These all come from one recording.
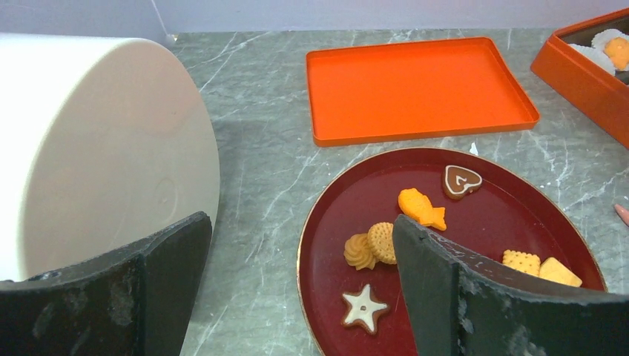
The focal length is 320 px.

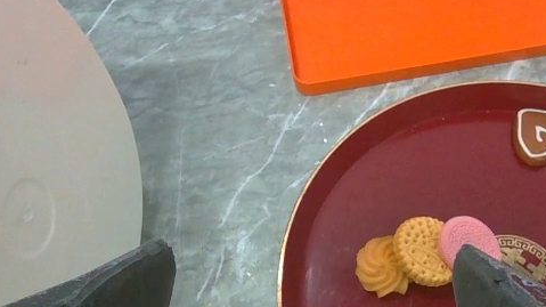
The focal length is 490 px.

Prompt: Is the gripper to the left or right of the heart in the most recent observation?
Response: left

